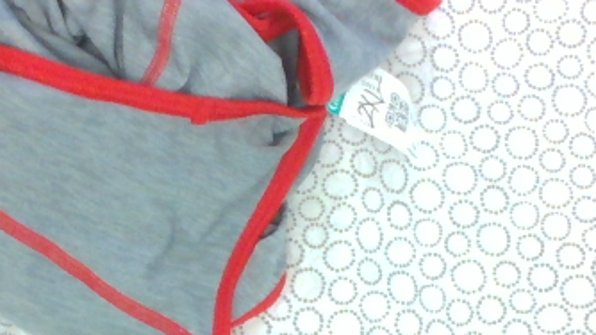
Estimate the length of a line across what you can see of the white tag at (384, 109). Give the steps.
Real size ≈ 3.1 cm
Edges: (371, 135), (400, 82)
Size in the image = √((400 - 371)² + (135 - 82)²) = 60 px
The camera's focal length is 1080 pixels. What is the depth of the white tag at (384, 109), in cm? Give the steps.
Depth = focal length · real size / size in the image = 1080 · 3.1 / 60 = 55.8 cm
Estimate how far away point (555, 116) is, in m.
0.539
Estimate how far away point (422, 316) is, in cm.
52.9
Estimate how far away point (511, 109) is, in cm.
53.8
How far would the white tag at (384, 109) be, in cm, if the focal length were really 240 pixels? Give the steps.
Depth = focal length · real size / size in the image = 240 · 3.1 / 60 = 12.4 cm
